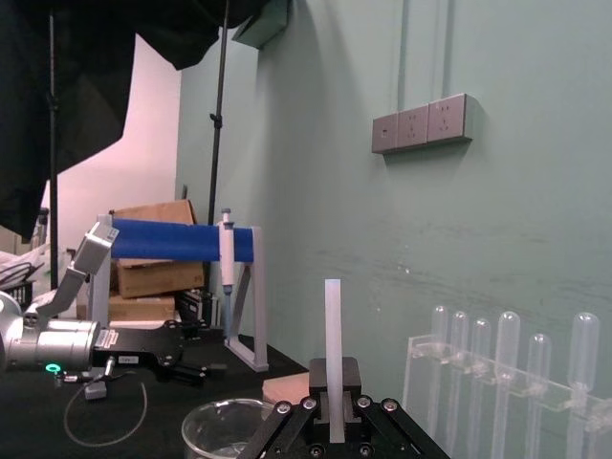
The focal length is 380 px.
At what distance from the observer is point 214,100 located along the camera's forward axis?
2.088 m

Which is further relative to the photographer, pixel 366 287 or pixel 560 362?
pixel 366 287

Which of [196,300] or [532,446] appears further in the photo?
[196,300]

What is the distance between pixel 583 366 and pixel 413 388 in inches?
5.73

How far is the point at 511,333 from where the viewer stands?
0.916 ft

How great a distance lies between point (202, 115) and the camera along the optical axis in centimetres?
224.4

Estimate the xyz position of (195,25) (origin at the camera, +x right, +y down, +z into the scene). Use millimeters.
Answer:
(-374, -690, 1224)

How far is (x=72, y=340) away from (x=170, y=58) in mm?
1134

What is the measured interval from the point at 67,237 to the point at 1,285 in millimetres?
1279

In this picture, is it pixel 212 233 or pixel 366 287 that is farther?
pixel 366 287

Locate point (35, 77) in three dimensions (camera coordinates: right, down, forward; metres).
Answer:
(-0.792, -0.456, 1.079)

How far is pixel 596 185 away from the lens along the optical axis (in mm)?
592

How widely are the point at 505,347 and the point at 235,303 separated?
2.033ft

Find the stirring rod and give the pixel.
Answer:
(333, 335)

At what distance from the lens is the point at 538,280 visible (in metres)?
0.654

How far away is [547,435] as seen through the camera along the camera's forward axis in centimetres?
63.1

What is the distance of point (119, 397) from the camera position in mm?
567

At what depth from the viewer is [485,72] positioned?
29.78 inches
